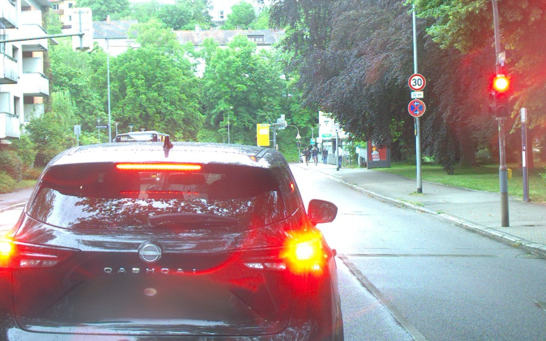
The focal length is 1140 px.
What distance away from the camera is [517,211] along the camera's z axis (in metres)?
27.9

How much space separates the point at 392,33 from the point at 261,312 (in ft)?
142

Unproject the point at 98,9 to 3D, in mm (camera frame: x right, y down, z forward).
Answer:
(-5472, -5023, 35488)

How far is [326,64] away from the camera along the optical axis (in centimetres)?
5859

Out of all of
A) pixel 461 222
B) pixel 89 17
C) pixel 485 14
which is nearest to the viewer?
pixel 461 222

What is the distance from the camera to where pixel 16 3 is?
176 feet

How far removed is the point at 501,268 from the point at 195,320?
1143 cm

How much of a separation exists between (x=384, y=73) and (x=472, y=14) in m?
18.9

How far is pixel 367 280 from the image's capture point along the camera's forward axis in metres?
14.5

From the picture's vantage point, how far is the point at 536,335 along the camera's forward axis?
1005 cm

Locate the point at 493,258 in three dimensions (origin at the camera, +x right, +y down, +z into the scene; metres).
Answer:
(3.37, 1.34, 17.41)

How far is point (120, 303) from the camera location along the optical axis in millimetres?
5127

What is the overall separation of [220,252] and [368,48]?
5143cm

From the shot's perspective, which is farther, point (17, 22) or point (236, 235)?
point (17, 22)

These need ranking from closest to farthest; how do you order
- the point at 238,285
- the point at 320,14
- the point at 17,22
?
1. the point at 238,285
2. the point at 17,22
3. the point at 320,14

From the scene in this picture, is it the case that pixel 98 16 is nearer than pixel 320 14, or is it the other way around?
pixel 98 16

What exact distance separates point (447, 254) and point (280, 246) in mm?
13518

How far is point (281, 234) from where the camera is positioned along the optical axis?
5190mm

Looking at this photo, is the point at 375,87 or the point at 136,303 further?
the point at 375,87

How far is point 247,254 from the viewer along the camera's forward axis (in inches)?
204

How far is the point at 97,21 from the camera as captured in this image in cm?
3538

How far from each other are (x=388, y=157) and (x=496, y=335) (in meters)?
64.8

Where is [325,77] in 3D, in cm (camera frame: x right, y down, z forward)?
(274, -481, 5922)
